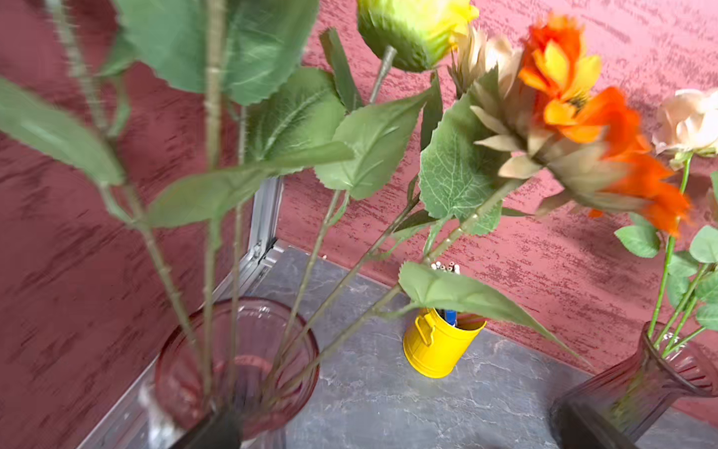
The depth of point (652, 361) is 0.36 m.
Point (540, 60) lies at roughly 0.10 m from the camera.
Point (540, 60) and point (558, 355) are 0.69 m apart.
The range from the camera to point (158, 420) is 0.19 m.
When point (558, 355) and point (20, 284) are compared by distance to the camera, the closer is point (20, 284).
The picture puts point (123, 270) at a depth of 0.35 m.
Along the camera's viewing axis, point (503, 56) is 0.18 m out.
